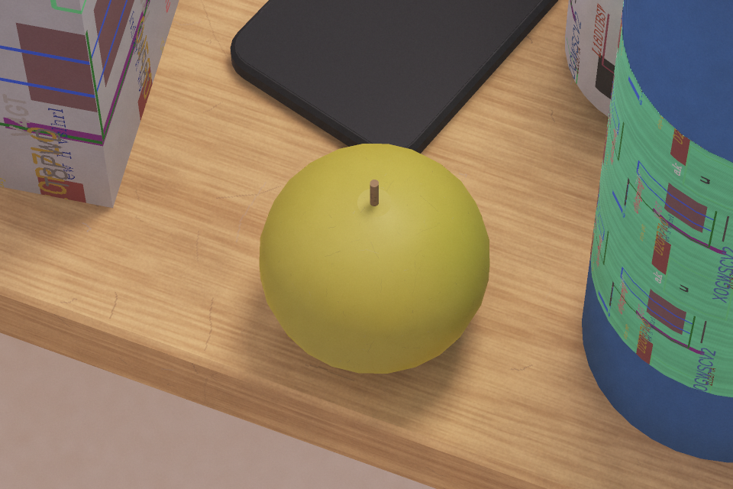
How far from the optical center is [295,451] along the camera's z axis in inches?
63.84

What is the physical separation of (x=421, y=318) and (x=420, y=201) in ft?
0.109

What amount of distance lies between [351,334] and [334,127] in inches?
3.91

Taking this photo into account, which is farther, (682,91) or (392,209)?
(392,209)

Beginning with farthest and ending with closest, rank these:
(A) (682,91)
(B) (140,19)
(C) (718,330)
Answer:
(B) (140,19) → (C) (718,330) → (A) (682,91)

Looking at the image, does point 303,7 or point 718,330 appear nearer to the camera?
point 718,330

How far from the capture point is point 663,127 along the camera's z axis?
66.2 cm

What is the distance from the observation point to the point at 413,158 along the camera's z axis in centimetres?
77.1

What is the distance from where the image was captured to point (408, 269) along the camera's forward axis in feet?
2.464

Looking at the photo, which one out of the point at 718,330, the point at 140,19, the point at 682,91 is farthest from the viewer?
the point at 140,19

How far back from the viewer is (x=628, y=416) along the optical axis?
0.787 meters

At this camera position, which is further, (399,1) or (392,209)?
(399,1)

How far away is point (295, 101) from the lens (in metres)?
0.840

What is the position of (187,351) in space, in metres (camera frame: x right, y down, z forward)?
(-0.053, 0.032, 0.802)

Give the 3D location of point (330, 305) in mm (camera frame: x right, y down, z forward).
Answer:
(-10, 17, 754)

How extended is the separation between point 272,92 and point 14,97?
0.311ft

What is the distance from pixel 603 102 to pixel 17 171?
182mm

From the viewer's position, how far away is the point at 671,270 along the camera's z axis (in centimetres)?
70.8

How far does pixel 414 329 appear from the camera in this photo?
2.487 feet

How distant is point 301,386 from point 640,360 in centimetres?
10.5

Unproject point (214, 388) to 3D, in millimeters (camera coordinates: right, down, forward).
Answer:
(-46, 43, 811)

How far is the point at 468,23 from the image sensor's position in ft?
2.800

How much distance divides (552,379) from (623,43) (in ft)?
0.511
